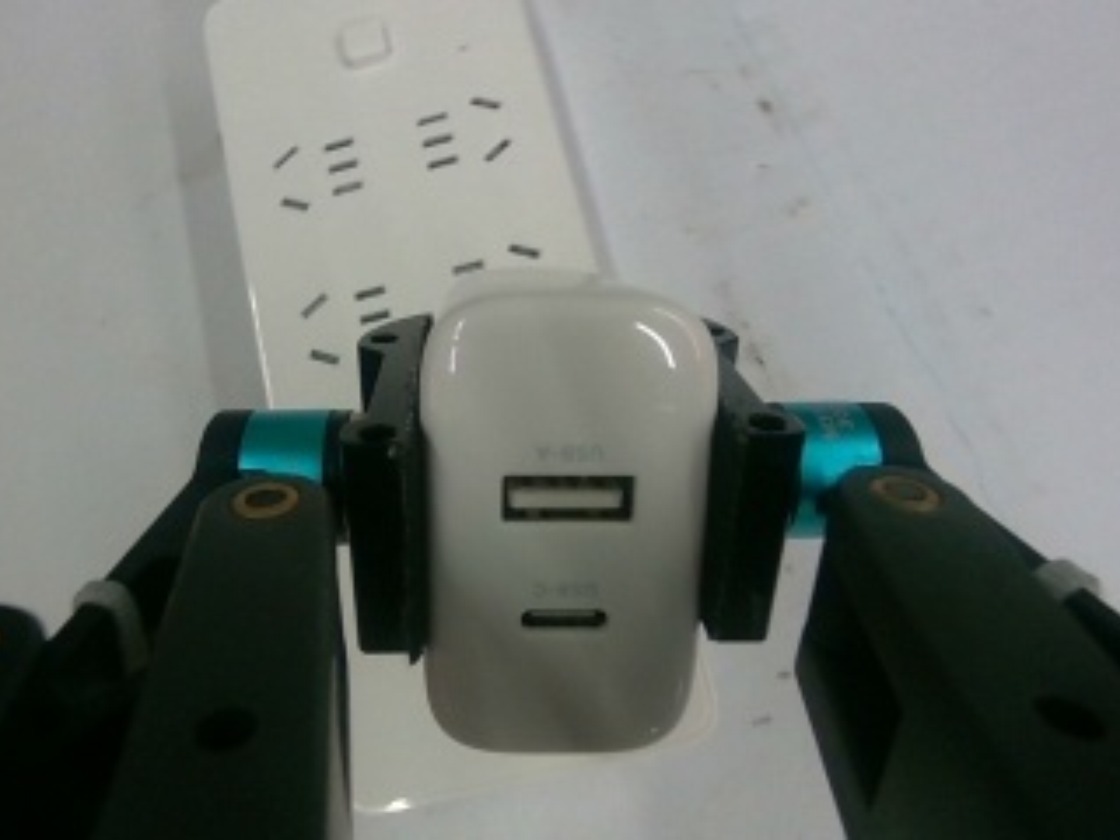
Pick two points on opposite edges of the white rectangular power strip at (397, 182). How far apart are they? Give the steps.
Actual size ≈ 8.5 cm
Edges: (237, 213), (563, 152)
Size in pixels = √((563 − 237)² + (213 − 152)²) = 332 px
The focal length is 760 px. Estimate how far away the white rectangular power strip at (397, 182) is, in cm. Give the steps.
Distance from the camera = focal length × actual size ÷ size in pixels = 760 × 8.5 ÷ 332 = 19.5 cm
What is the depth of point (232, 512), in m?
0.075
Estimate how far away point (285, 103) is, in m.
0.201
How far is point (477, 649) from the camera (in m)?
0.097
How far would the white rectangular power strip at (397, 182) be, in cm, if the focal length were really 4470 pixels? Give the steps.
Distance from the camera = focal length × actual size ÷ size in pixels = 4470 × 8.5 ÷ 332 = 114.4 cm
